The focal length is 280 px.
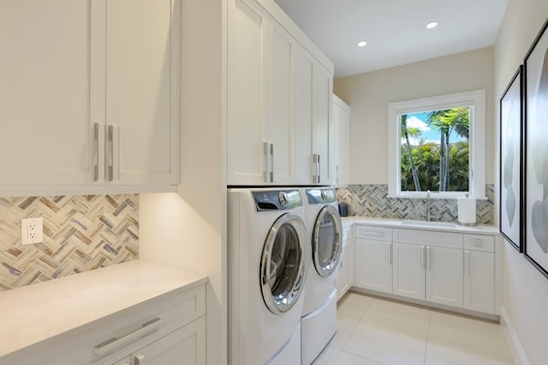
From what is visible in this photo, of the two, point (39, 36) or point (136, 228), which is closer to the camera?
point (39, 36)

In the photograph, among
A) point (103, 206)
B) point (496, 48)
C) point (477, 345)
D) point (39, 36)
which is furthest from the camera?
point (496, 48)

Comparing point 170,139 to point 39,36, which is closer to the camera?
point 39,36

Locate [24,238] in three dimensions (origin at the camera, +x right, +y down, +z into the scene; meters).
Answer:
(-1.16, 0.26, 1.32)

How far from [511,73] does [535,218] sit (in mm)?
1357

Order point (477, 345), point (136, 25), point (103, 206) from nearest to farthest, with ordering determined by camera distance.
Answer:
1. point (136, 25)
2. point (103, 206)
3. point (477, 345)

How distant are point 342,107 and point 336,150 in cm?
66

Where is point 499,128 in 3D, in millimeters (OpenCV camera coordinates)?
(2037, -488, 2422)

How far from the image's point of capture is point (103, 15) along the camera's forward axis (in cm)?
121

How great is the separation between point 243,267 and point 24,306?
875mm

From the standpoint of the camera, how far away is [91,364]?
3.26ft

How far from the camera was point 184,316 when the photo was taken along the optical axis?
4.33 feet

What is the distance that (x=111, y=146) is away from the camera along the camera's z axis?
123 cm

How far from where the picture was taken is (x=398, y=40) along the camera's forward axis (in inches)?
114

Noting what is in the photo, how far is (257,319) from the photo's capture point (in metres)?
1.44

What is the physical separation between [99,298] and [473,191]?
3.62 meters

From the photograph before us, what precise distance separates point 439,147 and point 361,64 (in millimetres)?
1452

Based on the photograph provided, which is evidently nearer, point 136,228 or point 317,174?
point 136,228

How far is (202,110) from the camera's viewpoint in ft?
4.78

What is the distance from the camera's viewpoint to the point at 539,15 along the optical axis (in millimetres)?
1465

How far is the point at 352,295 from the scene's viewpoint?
328 cm

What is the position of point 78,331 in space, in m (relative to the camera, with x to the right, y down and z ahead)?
(-0.66, 0.50, 0.95)

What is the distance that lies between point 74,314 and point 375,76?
3933mm
